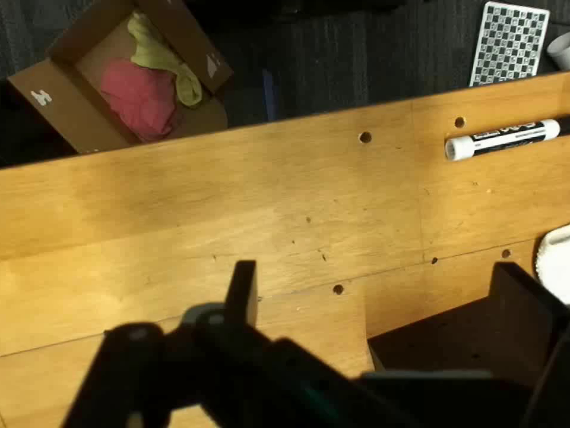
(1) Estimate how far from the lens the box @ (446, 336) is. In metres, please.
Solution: about 0.372 metres
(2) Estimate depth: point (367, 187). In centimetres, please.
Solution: about 36.2 centimetres
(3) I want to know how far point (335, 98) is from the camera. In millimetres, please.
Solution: about 1219 millimetres
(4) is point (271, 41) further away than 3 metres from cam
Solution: nope
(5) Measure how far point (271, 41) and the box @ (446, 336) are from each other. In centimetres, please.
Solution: about 98.2 centimetres
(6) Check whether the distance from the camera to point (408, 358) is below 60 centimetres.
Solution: yep
